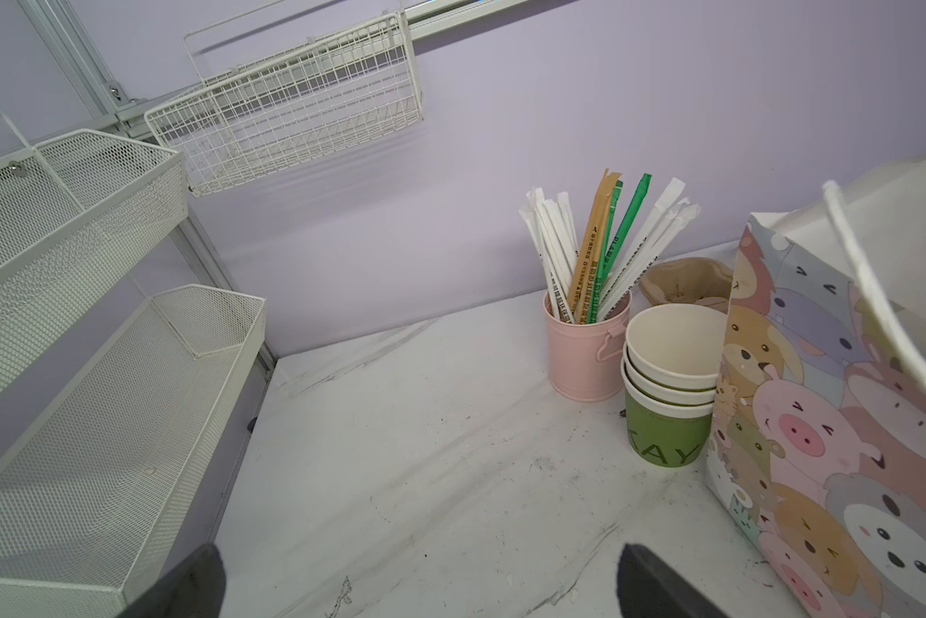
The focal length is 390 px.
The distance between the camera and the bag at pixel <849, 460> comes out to 20.8cm.
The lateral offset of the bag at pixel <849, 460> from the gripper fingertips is 22.8cm right.
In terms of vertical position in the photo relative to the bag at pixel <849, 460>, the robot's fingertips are further down.
